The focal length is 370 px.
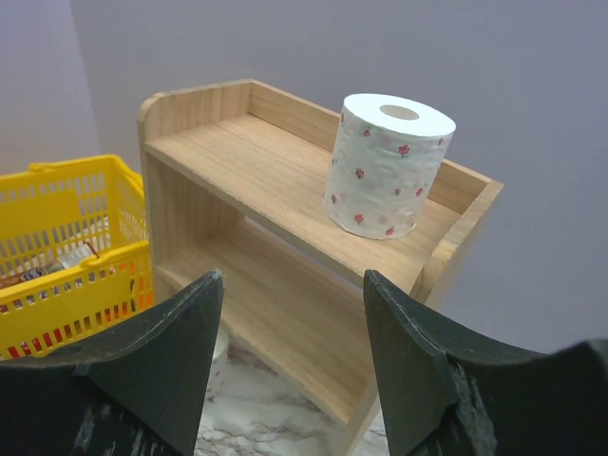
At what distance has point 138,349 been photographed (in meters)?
0.076

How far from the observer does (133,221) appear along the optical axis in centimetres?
78.4

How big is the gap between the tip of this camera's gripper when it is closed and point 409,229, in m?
0.275

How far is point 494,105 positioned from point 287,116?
11.83 inches

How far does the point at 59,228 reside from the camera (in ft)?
2.575

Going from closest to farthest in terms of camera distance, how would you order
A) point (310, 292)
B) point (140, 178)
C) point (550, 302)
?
point (310, 292)
point (550, 302)
point (140, 178)

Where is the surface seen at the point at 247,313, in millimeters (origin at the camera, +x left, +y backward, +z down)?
(87, -550, 122)

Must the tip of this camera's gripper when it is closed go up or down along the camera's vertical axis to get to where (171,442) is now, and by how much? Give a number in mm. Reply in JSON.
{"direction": "down", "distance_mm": 33}

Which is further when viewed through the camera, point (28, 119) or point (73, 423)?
point (28, 119)

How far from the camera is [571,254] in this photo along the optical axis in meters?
0.599

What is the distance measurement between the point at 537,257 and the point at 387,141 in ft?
1.509

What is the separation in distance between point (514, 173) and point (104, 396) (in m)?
0.631

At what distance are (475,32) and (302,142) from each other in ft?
0.905

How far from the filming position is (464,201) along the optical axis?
440 mm

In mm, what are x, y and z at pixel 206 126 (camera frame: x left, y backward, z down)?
(143, -533, -148)

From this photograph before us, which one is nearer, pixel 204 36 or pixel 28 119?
pixel 204 36

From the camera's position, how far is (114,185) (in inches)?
31.80

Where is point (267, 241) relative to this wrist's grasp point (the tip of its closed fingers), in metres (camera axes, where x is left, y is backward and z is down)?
(0.066, -0.541, 0.002)

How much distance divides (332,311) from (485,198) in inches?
11.45

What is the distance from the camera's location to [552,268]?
24.58 inches

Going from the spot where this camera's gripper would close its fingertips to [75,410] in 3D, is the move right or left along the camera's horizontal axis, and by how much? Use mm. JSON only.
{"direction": "left", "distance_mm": 29}

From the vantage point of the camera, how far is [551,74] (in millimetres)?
486

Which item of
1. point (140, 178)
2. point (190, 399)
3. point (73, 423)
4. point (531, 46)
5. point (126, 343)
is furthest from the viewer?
point (140, 178)

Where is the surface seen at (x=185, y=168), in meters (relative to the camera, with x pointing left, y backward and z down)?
(0.143, -0.439, -0.072)

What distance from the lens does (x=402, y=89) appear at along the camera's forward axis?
0.575 m

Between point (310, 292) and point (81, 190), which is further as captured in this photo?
point (81, 190)

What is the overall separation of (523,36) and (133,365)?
584 mm
